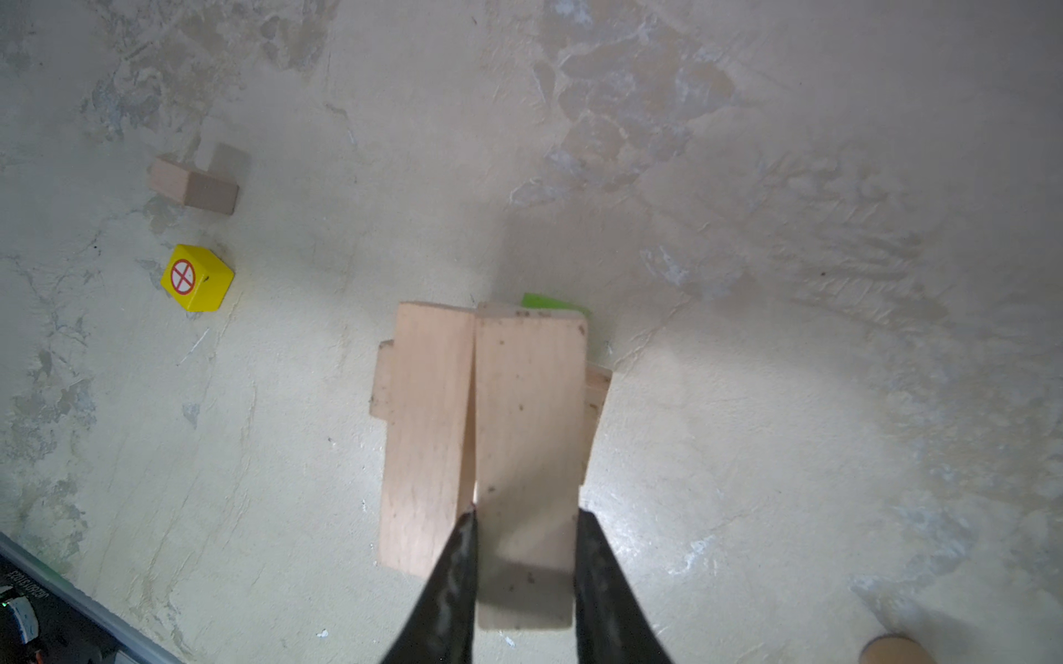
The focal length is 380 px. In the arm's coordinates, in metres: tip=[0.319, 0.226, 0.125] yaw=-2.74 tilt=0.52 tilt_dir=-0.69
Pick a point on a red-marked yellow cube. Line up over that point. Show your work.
Red-marked yellow cube: pixel (197, 278)
Where the gripper would land: (521, 540)
Error right in the picture ≈ -0.230 m
Error up in the picture ≈ 0.078 m
Picture right, in the arm's axes = (cos(yaw), sin(yaw)) = (cos(-2.74), sin(-2.74)) = (-0.920, -0.391)
Picture up, in the arm's axes = (-sin(yaw), cos(yaw)) = (0.391, -0.920)
Move = error right × picture right + error up × picture up = -0.230 × (-0.920, -0.391) + 0.078 × (0.391, -0.920) = (0.242, 0.018) m
New position = tip + move = (0.319, 0.226) + (0.242, 0.018) = (0.561, 0.244) m
Distance to move = √(0.242² + 0.018²) = 0.243 m
Lined up before moving (within 0.02 m)? 0.243 ≥ 0.02, so no
